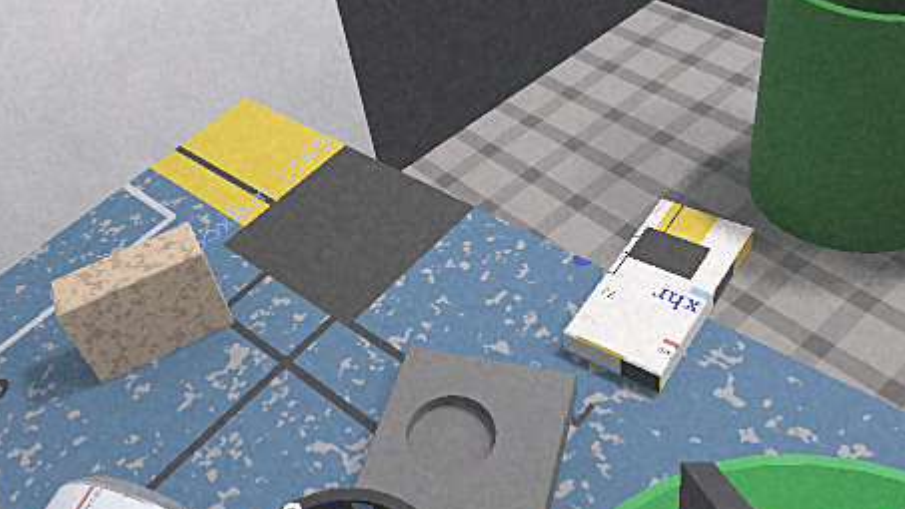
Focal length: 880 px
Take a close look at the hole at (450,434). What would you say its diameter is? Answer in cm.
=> 2.8 centimetres
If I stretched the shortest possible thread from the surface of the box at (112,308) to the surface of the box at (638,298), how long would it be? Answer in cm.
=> 12.4 centimetres
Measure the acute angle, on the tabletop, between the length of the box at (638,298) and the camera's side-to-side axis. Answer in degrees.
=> 55 deg
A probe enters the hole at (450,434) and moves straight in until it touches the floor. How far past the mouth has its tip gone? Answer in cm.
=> 0.5 centimetres
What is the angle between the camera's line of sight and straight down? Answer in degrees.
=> 44 deg
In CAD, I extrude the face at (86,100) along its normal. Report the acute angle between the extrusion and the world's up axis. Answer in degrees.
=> 90 deg
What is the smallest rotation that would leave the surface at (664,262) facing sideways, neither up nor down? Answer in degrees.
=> 90 deg
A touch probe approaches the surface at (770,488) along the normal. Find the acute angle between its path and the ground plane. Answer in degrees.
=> 52 deg
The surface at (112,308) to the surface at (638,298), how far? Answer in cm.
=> 18.2 centimetres
